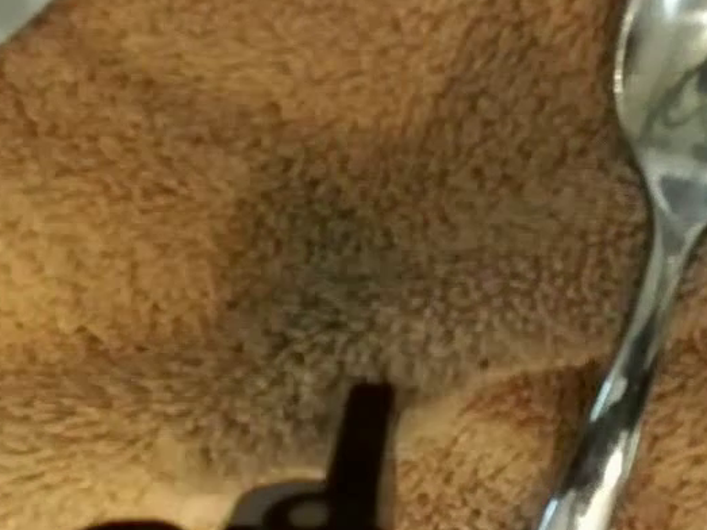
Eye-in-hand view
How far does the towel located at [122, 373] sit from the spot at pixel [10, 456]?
0.9 inches
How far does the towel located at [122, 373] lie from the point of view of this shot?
6.6 inches
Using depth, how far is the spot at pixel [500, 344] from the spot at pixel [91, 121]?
3.0 inches
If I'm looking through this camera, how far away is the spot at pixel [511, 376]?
6.5 inches
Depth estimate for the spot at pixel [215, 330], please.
6.6 inches
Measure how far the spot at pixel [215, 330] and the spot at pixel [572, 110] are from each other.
2.7 inches
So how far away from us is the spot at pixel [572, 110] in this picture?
6.4 inches
